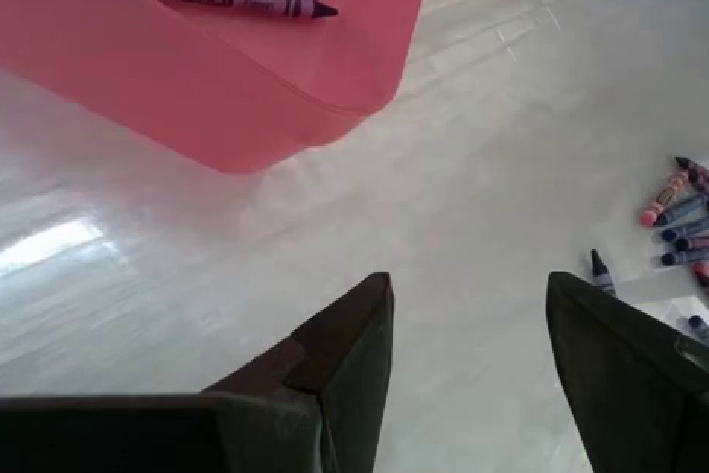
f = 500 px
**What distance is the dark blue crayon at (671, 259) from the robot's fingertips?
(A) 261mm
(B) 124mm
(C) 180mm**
(A) 261mm

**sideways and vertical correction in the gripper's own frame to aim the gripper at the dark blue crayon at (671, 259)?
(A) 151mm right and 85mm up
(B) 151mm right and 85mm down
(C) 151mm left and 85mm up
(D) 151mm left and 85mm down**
(B) 151mm right and 85mm down

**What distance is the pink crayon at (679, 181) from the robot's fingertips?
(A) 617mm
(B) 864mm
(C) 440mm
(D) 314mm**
(D) 314mm

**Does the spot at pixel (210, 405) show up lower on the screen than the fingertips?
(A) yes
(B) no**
(A) yes

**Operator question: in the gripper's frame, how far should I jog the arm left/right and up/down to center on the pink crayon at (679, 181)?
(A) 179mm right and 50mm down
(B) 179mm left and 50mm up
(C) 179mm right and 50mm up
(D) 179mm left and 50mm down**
(A) 179mm right and 50mm down

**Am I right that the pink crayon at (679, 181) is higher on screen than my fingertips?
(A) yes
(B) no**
(A) yes

